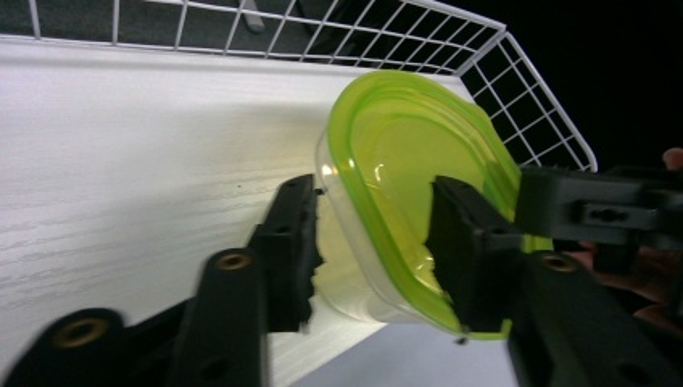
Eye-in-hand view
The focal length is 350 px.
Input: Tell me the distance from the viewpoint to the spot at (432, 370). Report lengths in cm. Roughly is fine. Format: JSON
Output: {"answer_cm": 40}
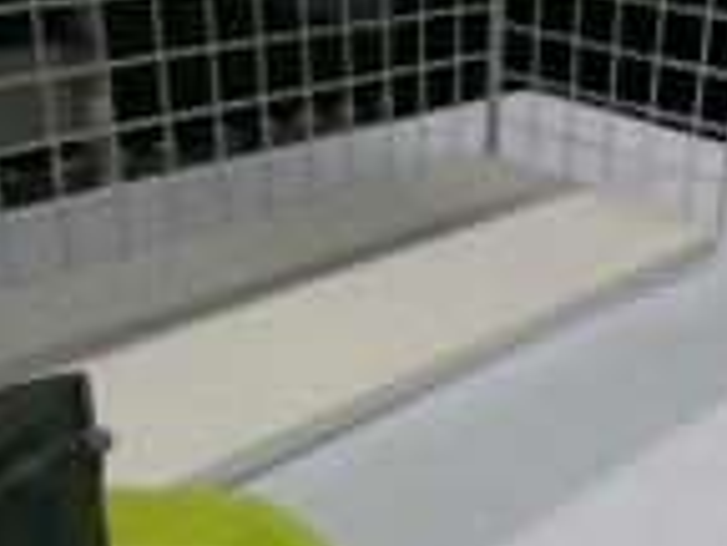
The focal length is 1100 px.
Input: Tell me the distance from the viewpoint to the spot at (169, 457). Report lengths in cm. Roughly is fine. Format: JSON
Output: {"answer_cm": 35}
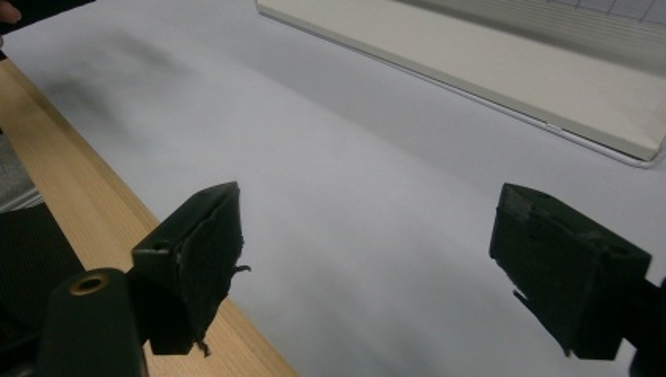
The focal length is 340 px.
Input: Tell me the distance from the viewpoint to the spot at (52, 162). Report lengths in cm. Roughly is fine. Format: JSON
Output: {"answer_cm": 29}
